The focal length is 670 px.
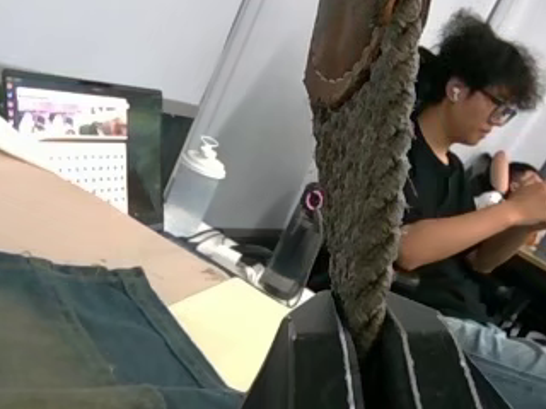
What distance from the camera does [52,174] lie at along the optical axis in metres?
0.662

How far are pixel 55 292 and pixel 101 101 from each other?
55.1 centimetres

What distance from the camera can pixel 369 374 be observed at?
79 millimetres

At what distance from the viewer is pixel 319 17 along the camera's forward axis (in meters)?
0.111

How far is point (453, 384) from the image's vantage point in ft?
0.227

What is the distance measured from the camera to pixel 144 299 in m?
0.482

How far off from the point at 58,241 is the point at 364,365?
1.577 feet

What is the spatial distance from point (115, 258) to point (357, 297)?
0.484m

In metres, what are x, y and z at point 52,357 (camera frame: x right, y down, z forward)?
(-0.122, 0.084, 0.366)

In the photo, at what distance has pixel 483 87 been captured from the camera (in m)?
1.535

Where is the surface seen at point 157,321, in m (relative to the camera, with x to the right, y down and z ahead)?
(-0.080, 0.081, 0.460)

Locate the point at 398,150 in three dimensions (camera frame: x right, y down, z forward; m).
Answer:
(0.016, -0.007, 0.084)

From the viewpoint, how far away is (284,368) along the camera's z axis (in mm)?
72

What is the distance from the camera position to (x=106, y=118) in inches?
37.45

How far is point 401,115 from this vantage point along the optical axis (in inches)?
3.38

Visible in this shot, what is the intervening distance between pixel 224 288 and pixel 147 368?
19.9 centimetres

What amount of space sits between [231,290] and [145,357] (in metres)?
0.189
